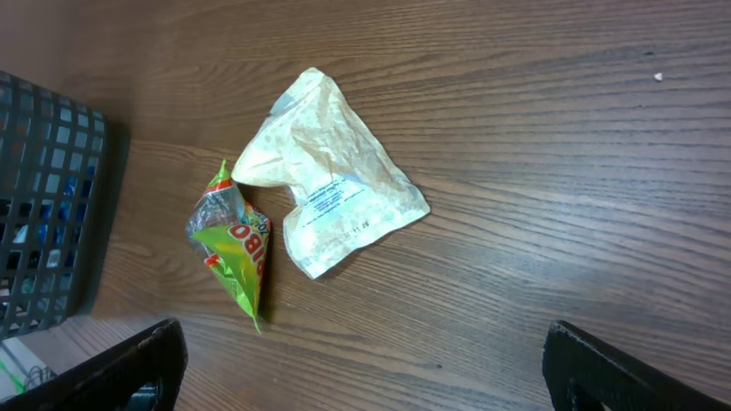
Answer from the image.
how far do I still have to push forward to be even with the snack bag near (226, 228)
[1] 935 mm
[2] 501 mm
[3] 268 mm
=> 3
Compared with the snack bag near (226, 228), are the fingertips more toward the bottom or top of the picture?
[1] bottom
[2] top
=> 1
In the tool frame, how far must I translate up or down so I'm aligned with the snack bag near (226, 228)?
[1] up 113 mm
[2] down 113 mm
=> 2
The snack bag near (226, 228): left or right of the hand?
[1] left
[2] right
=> 1
